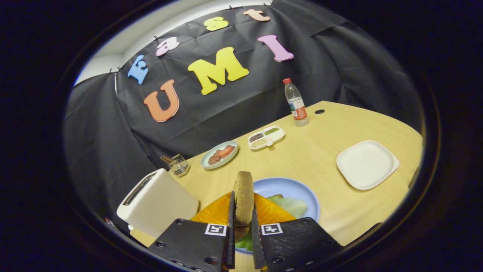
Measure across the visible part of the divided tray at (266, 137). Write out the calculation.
Physical size ~ 17.1 cm
Opposite edges: (248, 145), (283, 130)
Size in pixels = sqrt((283 - 248)**2 + (145 - 130)**2) = 38 px
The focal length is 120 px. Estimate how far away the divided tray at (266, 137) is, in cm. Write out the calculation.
Distance = focal length * physical size / size in pixels = 120 * 17.1 / 38 = 54.0 cm
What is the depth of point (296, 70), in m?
0.696
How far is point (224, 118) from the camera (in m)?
0.804
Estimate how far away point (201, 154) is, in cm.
72.7
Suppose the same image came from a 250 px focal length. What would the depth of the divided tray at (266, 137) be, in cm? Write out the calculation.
Distance = focal length * physical size / size in pixels = 250 * 17.1 / 38 = 112.5 cm
